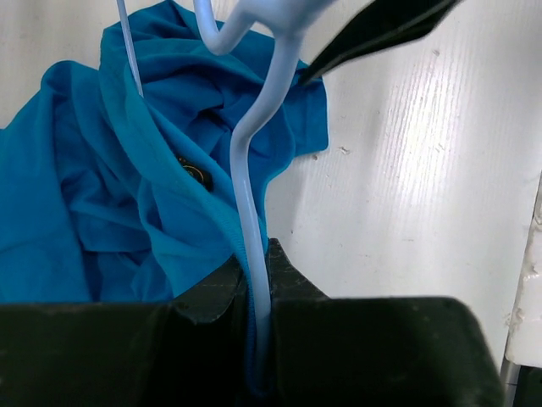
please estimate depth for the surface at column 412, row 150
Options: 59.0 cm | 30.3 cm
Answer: 30.3 cm
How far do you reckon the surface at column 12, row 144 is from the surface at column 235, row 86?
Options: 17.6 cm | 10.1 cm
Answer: 17.6 cm
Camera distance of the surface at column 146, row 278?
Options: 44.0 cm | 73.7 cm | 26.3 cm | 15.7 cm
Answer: 26.3 cm
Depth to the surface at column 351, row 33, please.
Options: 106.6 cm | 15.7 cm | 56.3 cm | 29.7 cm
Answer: 15.7 cm
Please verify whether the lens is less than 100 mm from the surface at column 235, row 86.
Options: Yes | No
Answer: No
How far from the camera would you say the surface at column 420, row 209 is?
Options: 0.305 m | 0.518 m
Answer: 0.305 m
